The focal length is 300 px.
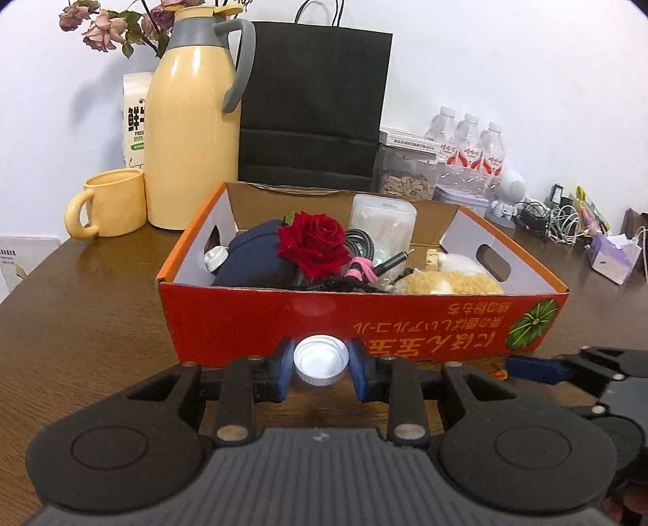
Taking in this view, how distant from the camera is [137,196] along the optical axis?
0.35 meters

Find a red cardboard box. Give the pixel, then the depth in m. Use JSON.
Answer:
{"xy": [344, 320], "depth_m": 0.178}

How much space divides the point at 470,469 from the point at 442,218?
0.40m

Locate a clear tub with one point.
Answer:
(382,223)

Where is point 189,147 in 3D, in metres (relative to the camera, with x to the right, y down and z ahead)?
(-0.163, -0.151, 0.325)

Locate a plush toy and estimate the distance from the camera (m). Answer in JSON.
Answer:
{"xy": [449, 278], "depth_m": 0.230}

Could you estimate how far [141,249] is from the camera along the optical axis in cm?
32.3

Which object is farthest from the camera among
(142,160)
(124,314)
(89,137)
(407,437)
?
(89,137)

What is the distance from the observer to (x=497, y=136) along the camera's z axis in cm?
54.2

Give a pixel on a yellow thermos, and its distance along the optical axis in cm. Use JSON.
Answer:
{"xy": [194, 133], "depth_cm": 31.9}

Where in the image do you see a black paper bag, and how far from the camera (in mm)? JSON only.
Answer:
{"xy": [312, 109], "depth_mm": 446}

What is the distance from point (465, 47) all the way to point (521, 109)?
0.21m

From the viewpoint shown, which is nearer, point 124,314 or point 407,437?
point 407,437

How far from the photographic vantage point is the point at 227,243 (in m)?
0.33

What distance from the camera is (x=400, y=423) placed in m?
0.06

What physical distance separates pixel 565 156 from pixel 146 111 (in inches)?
37.72

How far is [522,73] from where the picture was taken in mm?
491

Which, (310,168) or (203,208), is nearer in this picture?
(203,208)

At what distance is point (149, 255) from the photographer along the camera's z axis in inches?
12.37

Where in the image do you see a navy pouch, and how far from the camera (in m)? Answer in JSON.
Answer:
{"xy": [251, 254], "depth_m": 0.236}

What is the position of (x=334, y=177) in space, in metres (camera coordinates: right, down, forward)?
(0.021, -0.157, 0.498)

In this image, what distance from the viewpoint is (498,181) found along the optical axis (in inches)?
22.85

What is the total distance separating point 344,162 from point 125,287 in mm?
385
